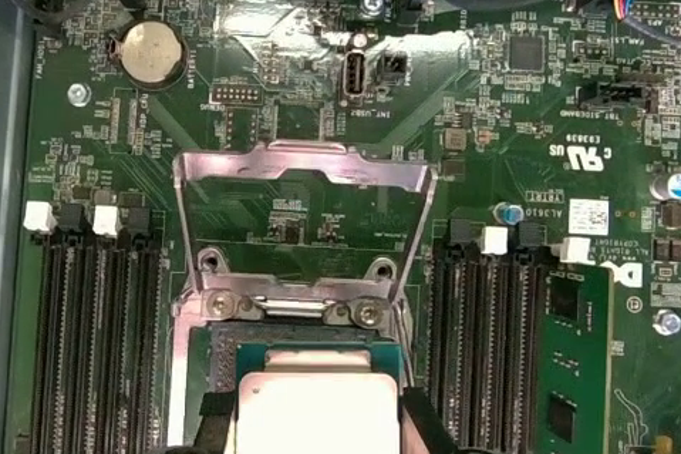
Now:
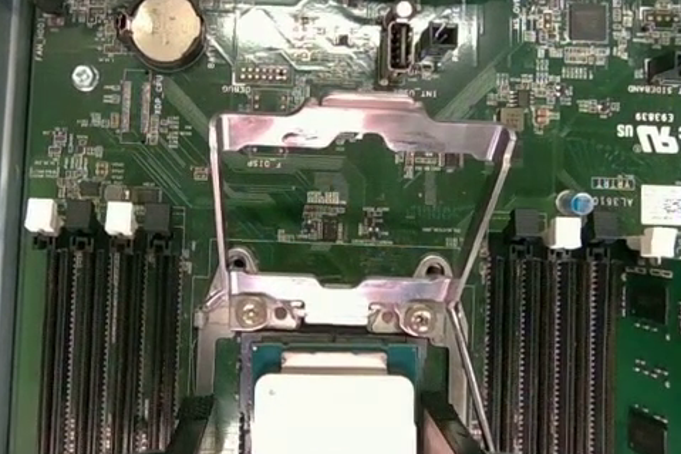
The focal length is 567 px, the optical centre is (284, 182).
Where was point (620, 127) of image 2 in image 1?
[552, 147]
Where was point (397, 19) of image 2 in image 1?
[353, 49]
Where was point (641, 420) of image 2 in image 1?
[558, 405]
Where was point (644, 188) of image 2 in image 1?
[572, 201]
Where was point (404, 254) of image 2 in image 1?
[358, 255]
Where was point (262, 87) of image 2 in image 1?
[235, 106]
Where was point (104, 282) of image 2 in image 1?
[92, 275]
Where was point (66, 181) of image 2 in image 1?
[60, 185]
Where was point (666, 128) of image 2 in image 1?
[593, 149]
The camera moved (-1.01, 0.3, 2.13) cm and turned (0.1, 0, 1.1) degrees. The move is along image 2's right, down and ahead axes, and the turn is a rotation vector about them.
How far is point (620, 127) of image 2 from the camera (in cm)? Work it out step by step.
Match in image 1: (552, 147)
Lens distortion: small
With the camera's turn undone = (552, 147) rotated by (-0.1, 0, -1.1) degrees = (551, 143)
Parallax in x = 551 − 620 = -69 px
Pixels from centre = 551 − 284 = 267 px
Depth = (focal length × move right − pixels from centre × move ahead) / parallax = (567 × (-1.01) − 267 × 2.13) / (-69) = (-572.67 − 568.71) / (-69) = -1141.38 / (-69) = 16.5 cm
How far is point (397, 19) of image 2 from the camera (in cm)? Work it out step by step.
Match in image 1: (353, 49)
Lens distortion: small
With the camera's turn undone = (353, 49) rotated by (-0.1, 0, -1.1) degrees = (350, 49)
Parallax in x = 350 − 397 = -47 px
Pixels from centre = 350 − 284 = 66 px
Depth = (focal length × move right − pixels from centre × move ahead) / parallax = (567 × (-1.01) − 66 × 2.13) / (-47) = (-572.67 − 140.58) / (-47) = -713.25 / (-47) = 15.2 cm
